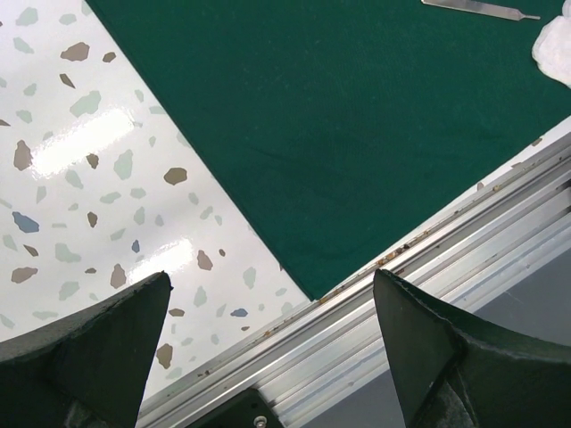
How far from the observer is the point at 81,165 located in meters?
0.275

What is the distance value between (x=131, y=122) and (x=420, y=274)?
312mm

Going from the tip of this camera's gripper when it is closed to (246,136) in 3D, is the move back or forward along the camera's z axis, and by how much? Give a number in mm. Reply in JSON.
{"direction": "forward", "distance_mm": 149}

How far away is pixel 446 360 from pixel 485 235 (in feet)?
1.120

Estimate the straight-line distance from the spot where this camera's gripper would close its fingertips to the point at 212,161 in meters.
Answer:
0.175

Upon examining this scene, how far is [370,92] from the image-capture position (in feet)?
1.023

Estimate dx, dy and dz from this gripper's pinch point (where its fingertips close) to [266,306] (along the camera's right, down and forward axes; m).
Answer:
(-0.016, 0.063, 0.190)

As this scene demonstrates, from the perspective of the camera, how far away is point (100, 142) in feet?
0.899

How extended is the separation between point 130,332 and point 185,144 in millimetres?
207

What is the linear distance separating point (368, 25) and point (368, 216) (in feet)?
0.558

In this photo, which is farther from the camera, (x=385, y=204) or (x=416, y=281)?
(x=416, y=281)

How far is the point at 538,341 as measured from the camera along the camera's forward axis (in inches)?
2.99

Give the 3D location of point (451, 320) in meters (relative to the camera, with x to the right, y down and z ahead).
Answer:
(0.041, 0.027, 0.089)

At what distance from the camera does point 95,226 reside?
28.7 centimetres

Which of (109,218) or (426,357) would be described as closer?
(426,357)

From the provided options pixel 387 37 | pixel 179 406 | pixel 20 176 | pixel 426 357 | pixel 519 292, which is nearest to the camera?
pixel 426 357

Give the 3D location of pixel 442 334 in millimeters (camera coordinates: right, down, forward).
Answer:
(37, 29, 84)

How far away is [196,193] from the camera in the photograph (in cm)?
30.0

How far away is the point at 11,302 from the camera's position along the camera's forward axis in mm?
286

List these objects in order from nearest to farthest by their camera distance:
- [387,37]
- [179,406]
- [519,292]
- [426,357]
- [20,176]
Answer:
[426,357], [20,176], [387,37], [179,406], [519,292]

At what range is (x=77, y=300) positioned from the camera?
0.977 feet

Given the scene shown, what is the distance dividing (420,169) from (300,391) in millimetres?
262

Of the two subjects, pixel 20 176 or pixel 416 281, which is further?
pixel 416 281

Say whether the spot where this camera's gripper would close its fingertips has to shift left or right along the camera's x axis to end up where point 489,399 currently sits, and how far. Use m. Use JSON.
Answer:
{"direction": "right", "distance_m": 0.046}

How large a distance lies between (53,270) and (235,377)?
0.195m

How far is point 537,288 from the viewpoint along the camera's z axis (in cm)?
40.3

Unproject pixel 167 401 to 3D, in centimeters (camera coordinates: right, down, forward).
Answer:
(-12.2, 18.3, 34.0)
